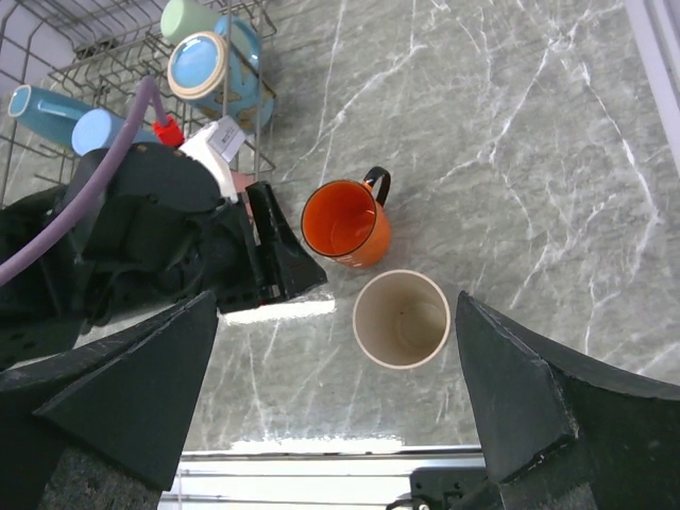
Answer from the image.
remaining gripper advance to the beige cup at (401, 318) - 175 millimeters
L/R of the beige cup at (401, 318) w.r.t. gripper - right
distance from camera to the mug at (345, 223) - 539 millimeters
